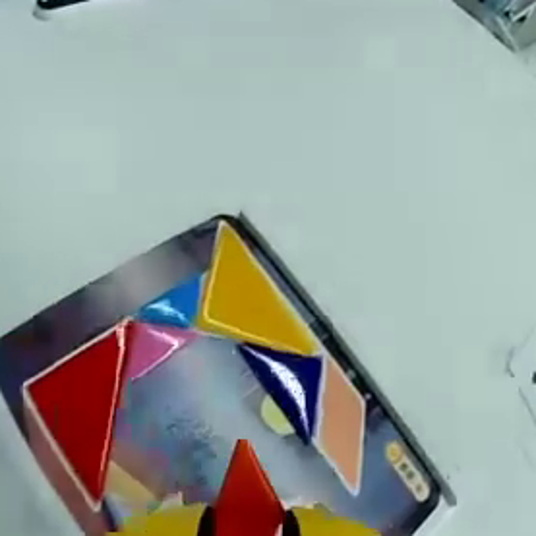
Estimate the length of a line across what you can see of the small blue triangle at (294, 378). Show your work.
Real span: about 3.0 cm
Edge pixels: (271, 395), (320, 360)
Span in pixels = sqrt((320 - 271)^2 + (395 - 360)^2) = 60 px
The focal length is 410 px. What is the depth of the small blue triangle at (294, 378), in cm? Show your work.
Distance = focal length * real span / span in pixels = 410 * 3.0 / 60 = 20.5 cm
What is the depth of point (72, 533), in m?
0.162
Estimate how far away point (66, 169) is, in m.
0.227
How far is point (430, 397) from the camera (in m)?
0.232
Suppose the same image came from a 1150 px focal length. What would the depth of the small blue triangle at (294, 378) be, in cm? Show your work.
Distance = focal length * real span / span in pixels = 1150 * 3.0 / 60 = 57.5 cm
